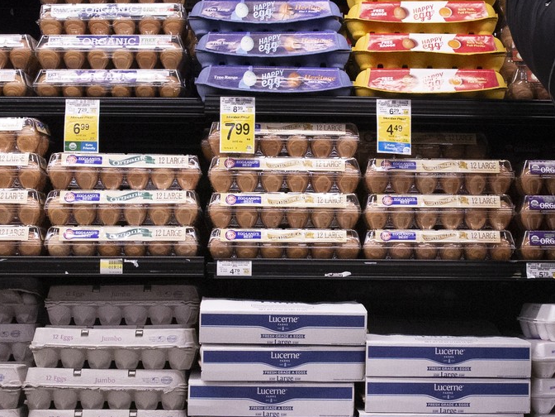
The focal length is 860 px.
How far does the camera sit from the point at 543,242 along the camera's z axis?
2.59m

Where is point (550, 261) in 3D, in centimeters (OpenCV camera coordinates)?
(83, 16, 257)

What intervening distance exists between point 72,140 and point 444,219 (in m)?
1.17

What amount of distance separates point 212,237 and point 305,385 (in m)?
0.53

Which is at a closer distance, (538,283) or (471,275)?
(471,275)

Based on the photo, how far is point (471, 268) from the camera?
2574 mm

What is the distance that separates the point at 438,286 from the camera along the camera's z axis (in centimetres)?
316

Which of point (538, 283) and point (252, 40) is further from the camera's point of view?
point (538, 283)

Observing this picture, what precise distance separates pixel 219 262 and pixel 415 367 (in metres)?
0.67

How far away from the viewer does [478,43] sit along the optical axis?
2.62m

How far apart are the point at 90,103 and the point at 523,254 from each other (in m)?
1.41

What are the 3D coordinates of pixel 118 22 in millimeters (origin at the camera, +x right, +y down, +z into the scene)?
(-503, -588, 2716)

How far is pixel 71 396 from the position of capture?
2643 mm

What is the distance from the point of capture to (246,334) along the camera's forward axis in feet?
8.45

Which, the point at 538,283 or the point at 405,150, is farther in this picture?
the point at 538,283

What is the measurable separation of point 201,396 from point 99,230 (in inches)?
23.0

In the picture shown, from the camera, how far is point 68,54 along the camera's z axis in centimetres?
270

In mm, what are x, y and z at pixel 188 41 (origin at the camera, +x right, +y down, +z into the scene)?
(-299, -562, 2885)

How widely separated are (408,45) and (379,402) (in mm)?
1099

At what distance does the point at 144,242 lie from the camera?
2.58m

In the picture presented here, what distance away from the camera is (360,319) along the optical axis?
2584 mm
